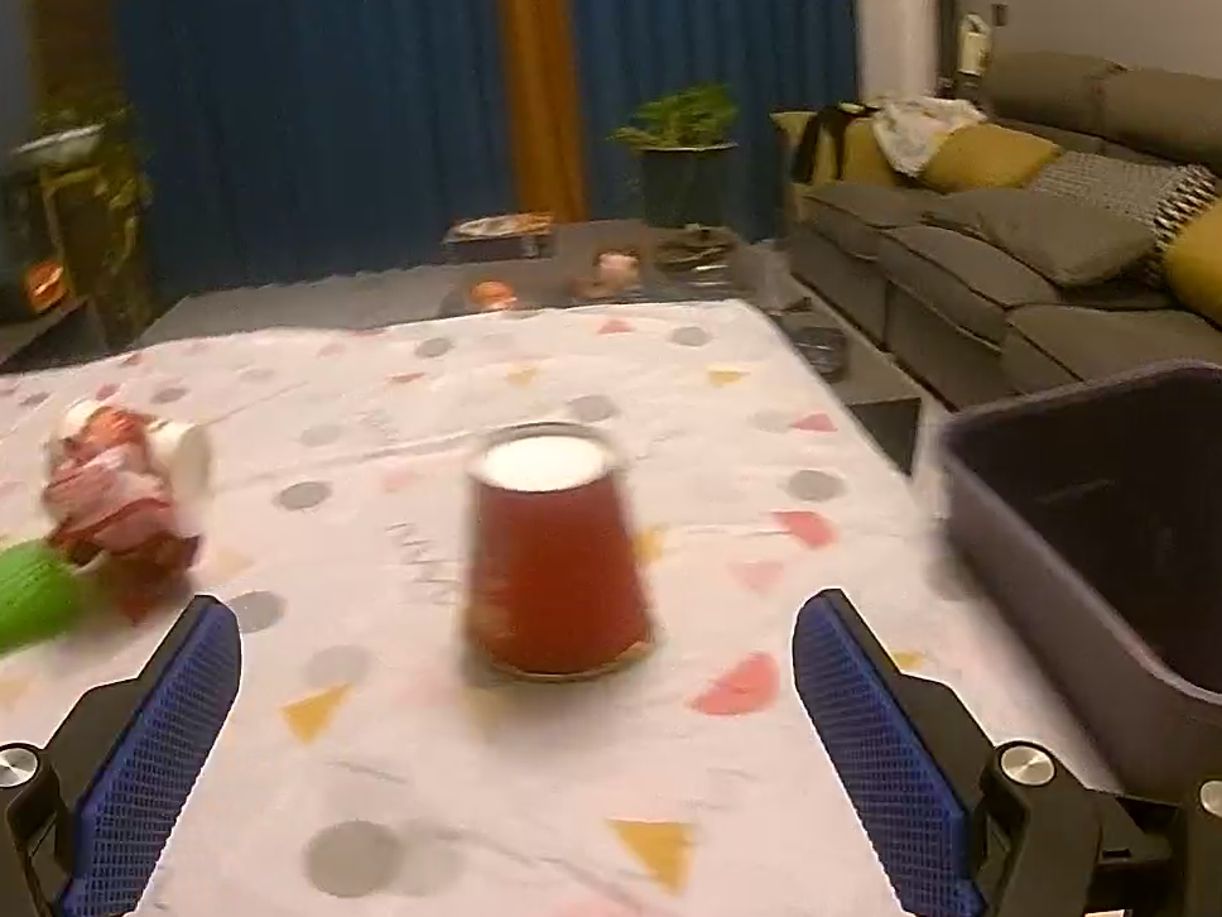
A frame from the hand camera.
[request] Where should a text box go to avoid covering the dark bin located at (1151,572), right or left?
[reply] left
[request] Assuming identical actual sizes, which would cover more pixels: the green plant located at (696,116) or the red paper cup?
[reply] the red paper cup
